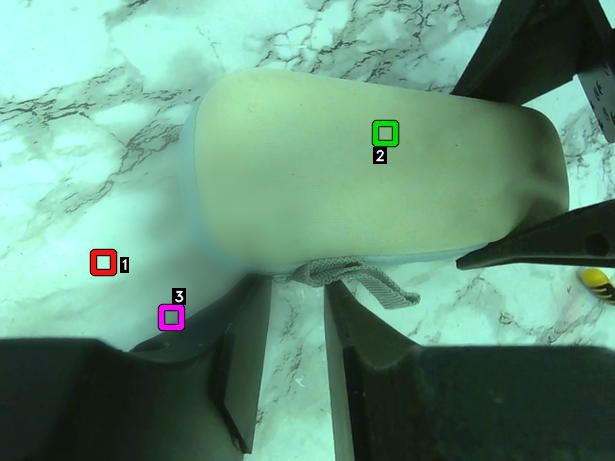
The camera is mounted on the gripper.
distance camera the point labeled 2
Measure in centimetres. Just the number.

12.8

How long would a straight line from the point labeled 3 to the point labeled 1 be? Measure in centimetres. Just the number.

3.6

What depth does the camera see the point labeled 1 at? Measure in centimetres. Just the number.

15.4

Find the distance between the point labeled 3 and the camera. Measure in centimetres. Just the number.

16.4

